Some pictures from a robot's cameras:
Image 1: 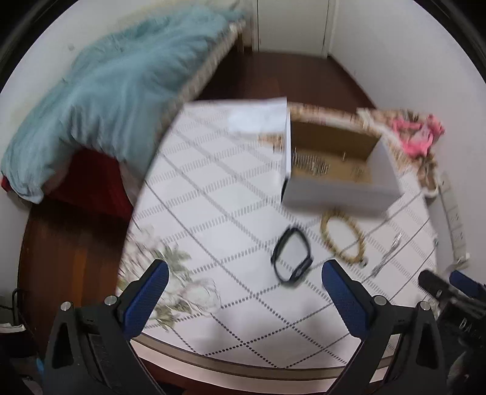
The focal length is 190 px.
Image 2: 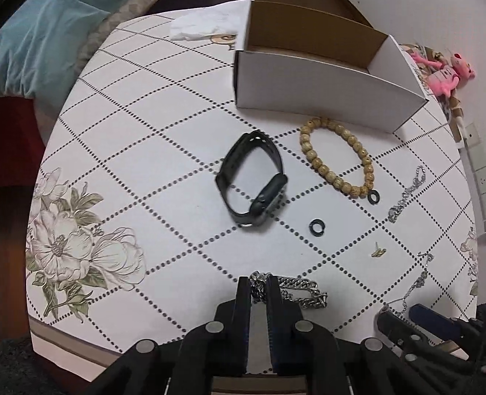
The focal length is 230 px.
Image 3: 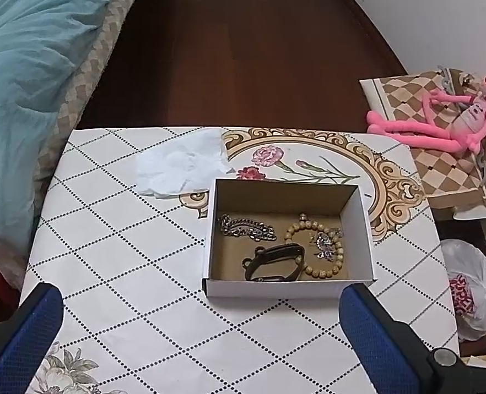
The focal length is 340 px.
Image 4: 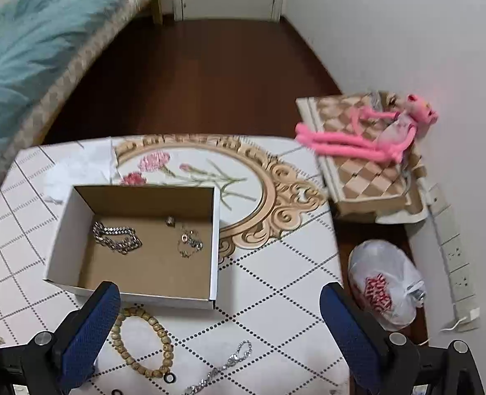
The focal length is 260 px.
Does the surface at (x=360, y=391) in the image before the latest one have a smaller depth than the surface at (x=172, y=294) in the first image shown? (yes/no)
No.
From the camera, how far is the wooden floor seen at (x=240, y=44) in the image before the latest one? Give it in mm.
1400 mm.
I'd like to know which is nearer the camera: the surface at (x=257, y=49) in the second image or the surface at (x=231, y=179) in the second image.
The surface at (x=231, y=179) in the second image.
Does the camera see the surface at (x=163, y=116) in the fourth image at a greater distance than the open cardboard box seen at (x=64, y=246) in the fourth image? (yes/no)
Yes.
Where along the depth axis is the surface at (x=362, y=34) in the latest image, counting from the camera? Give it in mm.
883 mm.
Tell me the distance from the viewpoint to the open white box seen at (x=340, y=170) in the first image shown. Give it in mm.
293 mm.
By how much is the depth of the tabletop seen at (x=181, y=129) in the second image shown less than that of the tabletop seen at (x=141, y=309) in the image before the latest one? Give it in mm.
163 mm.
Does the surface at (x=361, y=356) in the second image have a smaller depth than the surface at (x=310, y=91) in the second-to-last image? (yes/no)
Yes.
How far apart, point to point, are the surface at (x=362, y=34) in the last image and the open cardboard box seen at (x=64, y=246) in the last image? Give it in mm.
1266 mm.
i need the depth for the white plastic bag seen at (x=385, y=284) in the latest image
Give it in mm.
573 mm.
